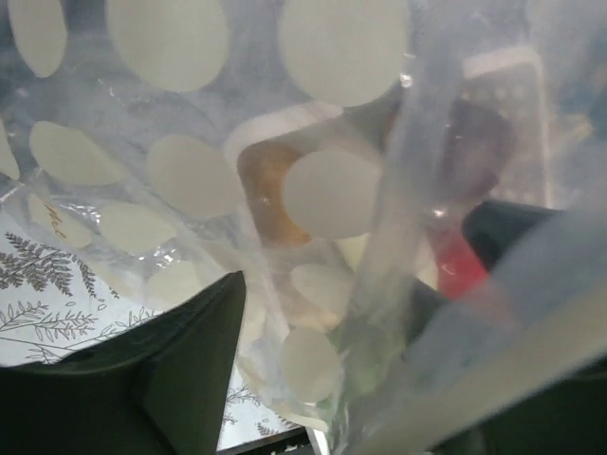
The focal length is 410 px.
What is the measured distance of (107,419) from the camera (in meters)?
0.060

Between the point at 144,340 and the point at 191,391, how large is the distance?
0.060ft

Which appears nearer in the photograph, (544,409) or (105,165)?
(544,409)

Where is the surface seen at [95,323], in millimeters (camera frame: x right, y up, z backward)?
(-129, -60, -258)

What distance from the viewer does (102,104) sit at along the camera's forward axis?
0.386 ft

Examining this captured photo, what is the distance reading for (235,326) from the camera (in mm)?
138

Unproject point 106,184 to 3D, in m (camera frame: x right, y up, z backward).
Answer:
(-0.063, 0.014, -0.134)

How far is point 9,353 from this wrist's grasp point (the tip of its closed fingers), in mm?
207

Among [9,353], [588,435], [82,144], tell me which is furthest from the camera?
[9,353]

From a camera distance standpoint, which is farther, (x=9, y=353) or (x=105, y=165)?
(x=9, y=353)

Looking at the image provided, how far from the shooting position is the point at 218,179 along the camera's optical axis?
117mm

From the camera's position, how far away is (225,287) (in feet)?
0.419

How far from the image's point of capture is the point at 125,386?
6.5 centimetres

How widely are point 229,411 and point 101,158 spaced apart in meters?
0.239

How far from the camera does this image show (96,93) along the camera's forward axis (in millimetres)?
116

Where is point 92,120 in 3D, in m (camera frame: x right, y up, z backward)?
(-0.062, 0.031, -0.122)

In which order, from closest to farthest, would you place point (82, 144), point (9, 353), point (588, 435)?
point (588, 435) < point (82, 144) < point (9, 353)

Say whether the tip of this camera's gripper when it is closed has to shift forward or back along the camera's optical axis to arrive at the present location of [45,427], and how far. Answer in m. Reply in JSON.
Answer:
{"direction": "back", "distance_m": 0.097}

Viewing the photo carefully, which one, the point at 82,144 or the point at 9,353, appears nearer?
the point at 82,144

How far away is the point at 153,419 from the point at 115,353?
0.014 m

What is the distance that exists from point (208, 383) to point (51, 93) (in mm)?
95

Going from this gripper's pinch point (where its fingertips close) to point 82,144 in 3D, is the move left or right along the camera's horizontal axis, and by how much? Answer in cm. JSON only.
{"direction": "left", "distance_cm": 7.4}

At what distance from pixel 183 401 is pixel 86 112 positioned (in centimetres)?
8.6

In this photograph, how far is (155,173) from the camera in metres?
0.124

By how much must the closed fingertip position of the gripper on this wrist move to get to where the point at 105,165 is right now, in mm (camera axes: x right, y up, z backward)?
(-68, 40, 19)

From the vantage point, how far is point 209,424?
0.357 feet
